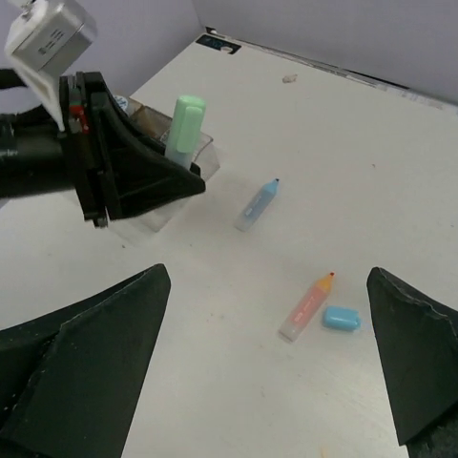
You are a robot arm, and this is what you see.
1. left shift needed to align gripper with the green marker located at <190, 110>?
yes
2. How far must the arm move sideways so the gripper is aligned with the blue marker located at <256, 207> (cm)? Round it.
Roughly 4cm to the left for the blue marker located at <256, 207>.
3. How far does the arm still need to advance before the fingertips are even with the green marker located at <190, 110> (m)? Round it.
0.18m in the pointing direction.
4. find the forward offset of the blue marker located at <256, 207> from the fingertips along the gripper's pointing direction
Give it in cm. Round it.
About 31cm along the axis.
